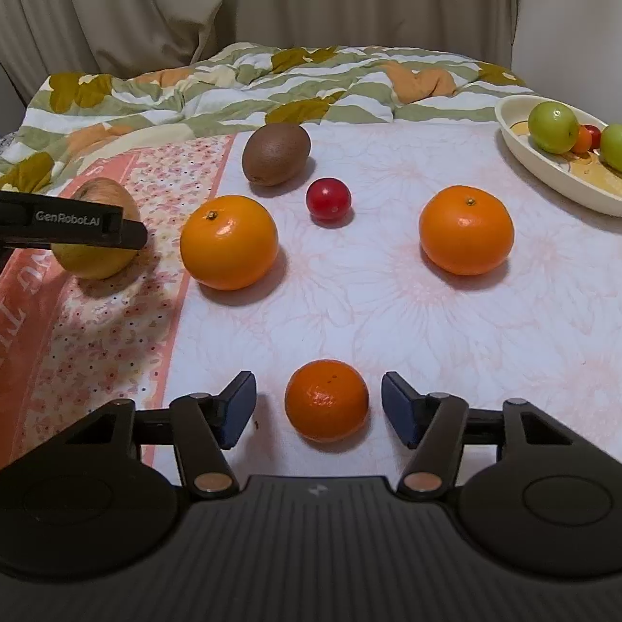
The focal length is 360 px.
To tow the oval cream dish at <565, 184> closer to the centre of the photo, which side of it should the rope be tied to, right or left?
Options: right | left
left
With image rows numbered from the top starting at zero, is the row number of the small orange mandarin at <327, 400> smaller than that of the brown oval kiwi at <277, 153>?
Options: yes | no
no
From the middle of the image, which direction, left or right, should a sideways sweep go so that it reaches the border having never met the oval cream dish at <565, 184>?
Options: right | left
left
